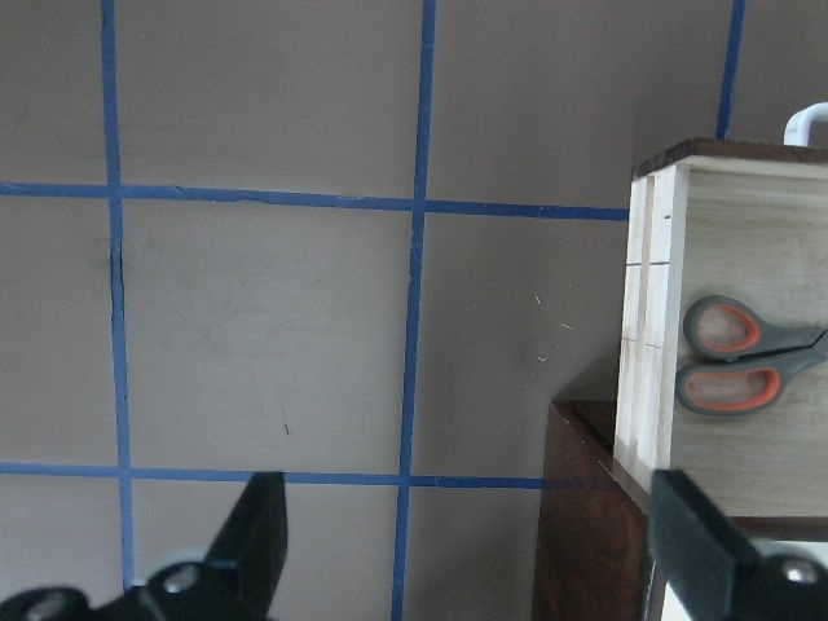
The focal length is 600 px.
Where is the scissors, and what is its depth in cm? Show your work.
Location: (760, 356)
Endpoints: (746, 412), (758, 316)
Size in pixels = √((758 - 746)² + (412 - 316)²) = 97 px
Physical size ≈ 6.3 cm
Depth = focal length · physical size / size in pixels = 600 · 6.3 / 97 = 39.0 cm
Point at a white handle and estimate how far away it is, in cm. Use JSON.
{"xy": [797, 130], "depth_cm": 44.9}
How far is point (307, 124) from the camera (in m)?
0.47
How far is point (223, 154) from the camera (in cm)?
47.5
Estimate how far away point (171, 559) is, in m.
0.52
